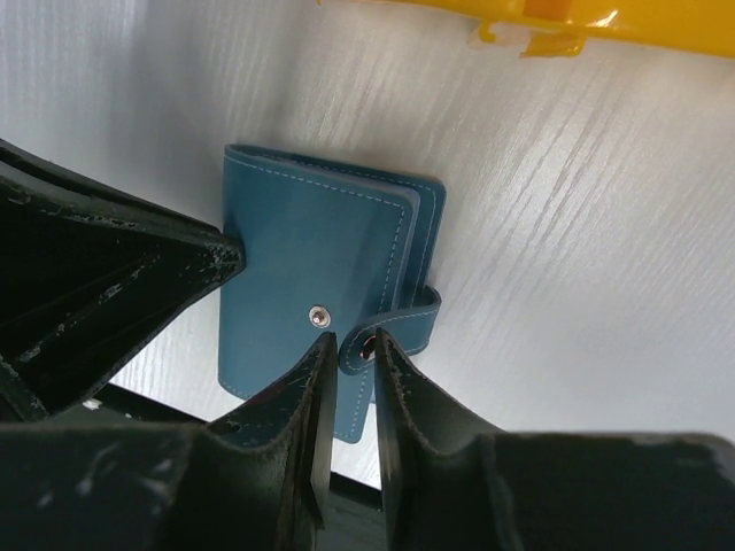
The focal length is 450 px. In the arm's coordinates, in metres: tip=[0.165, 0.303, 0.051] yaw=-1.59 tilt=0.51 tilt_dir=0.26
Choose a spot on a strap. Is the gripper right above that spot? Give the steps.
Strap: pixel (409, 326)
Spot straight below the gripper: (358, 333)
Error right in the picture ≈ 0.016 m
Error up in the picture ≈ -0.004 m
Picture right, in the arm's axes = (cos(yaw), sin(yaw)) = (cos(-1.59), sin(-1.59)) = (-0.019, -1.000)
Picture up, in the arm's axes = (-sin(yaw), cos(yaw)) = (1.000, -0.019)
Move = error right × picture right + error up × picture up = 0.016 × (-0.019, -1.000) + (-0.004) × (1.000, -0.019) = (-0.004, -0.016) m
Target = tip + move = (0.165, 0.303) + (-0.004, -0.016) = (0.161, 0.287) m
Distance to move = √((-0.004)² + (-0.016)²) = 0.016 m
Lined up (within 0.02 m)? 0.016 < 0.02, so yes
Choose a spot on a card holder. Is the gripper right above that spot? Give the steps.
Card holder: pixel (338, 235)
Spot straight below the gripper: (358, 333)
Error right in the picture ≈ -0.010 m
Error up in the picture ≈ 0.031 m
Picture right, in the arm's axes = (cos(yaw), sin(yaw)) = (cos(-1.59), sin(-1.59)) = (-0.019, -1.000)
Picture up, in the arm's axes = (-sin(yaw), cos(yaw)) = (1.000, -0.019)
Move = error right × picture right + error up × picture up = -0.010 × (-0.019, -1.000) + 0.031 × (1.000, -0.019) = (0.031, 0.009) m
Target = tip + move = (0.165, 0.303) + (0.031, 0.009) = (0.196, 0.312) m
Distance to move = √(0.031² + 0.009²) = 0.032 m
Lined up (within 0.02 m)? 0.032 ≥ 0.02, so no
